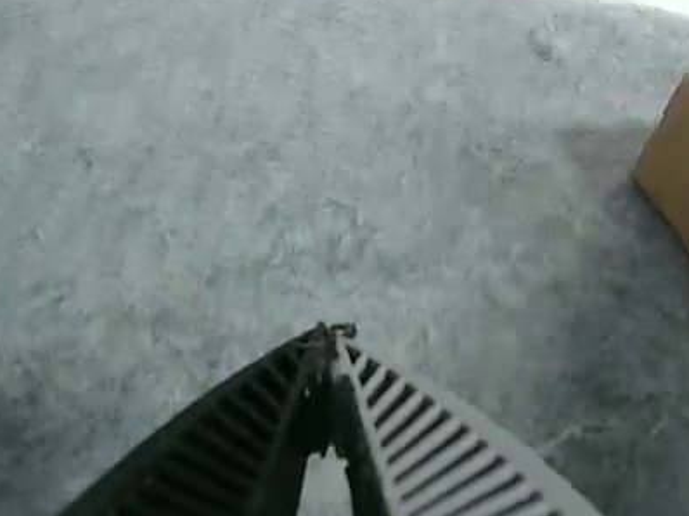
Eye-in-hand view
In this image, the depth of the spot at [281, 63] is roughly 37.7 cm.
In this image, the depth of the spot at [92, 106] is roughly 33.2 cm.
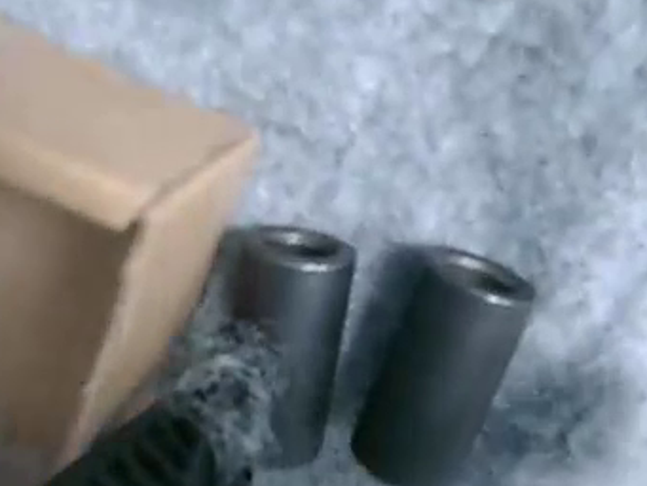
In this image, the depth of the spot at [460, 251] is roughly 14.3 cm.
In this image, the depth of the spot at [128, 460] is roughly 10.3 cm.
